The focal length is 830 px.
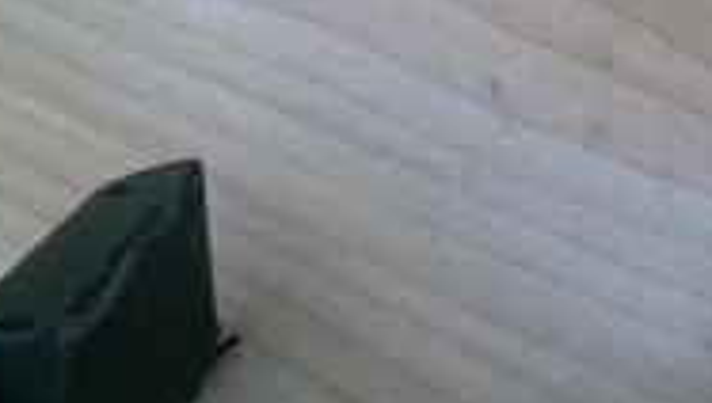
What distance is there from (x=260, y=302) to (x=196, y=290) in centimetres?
2.2

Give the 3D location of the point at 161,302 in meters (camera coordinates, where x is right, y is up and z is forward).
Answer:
(-0.017, -0.009, 0.078)

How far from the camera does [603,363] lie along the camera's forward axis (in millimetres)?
100

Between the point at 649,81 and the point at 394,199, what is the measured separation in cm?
4.2

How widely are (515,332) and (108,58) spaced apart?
0.237ft

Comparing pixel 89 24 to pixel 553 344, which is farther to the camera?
pixel 89 24

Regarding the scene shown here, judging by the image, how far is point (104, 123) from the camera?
12.2 centimetres

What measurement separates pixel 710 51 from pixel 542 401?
0.059 m

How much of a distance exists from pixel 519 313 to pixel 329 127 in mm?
38

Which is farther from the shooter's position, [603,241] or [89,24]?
[89,24]

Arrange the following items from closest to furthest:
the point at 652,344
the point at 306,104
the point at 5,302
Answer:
the point at 5,302 < the point at 652,344 < the point at 306,104

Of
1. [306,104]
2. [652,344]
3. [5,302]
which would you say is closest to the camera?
[5,302]

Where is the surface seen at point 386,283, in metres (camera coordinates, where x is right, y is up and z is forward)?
(0.004, -0.010, 0.107)

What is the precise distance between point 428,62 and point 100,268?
0.066m

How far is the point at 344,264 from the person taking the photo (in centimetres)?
10.9

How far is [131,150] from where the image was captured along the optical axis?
120 millimetres

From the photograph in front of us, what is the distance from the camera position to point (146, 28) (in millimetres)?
129

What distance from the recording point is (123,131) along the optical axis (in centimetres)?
12.1

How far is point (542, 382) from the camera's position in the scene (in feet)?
0.327

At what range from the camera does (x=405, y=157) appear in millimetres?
115

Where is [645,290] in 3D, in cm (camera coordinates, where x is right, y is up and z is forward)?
(3.7, -1.1, 10.3)

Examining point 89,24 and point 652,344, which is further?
point 89,24

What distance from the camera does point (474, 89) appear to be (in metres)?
0.119
